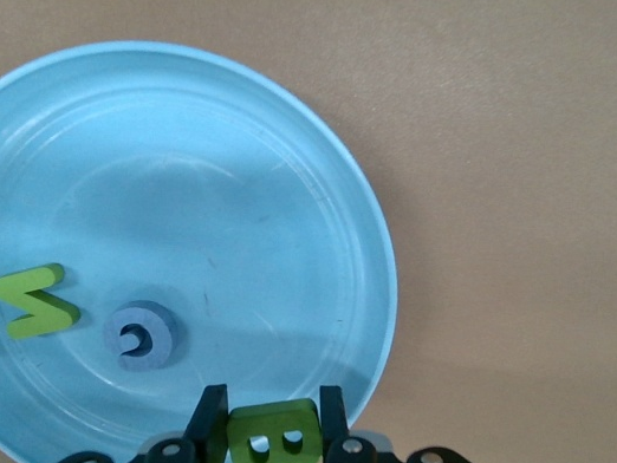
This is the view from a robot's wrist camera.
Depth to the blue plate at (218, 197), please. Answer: 19.4 cm
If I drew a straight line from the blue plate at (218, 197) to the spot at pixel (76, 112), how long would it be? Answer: 6.5 cm
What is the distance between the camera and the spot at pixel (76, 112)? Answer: 18.2 cm
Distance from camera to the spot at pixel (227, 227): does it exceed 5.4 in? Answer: yes
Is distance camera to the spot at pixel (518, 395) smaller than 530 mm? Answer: yes
